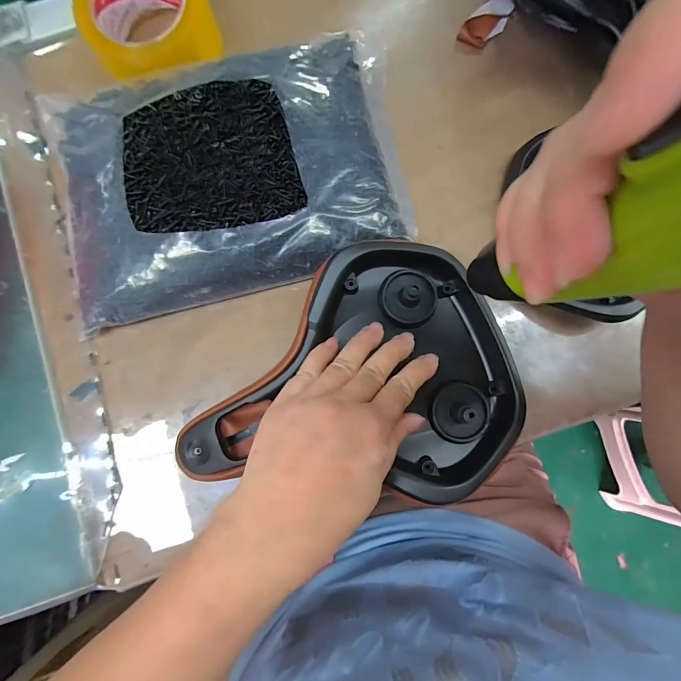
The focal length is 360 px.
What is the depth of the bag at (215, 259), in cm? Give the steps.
Edge pixels: (68, 215), (390, 146)
Actual size ≈ 27.1 cm
Apparent size = sqrt((390 - 68)^2 + (215 - 146)^2) = 329 px
Distance from the camera = focal length * actual size / apparent size = 360 * 27.1 / 329 = 29.7 cm
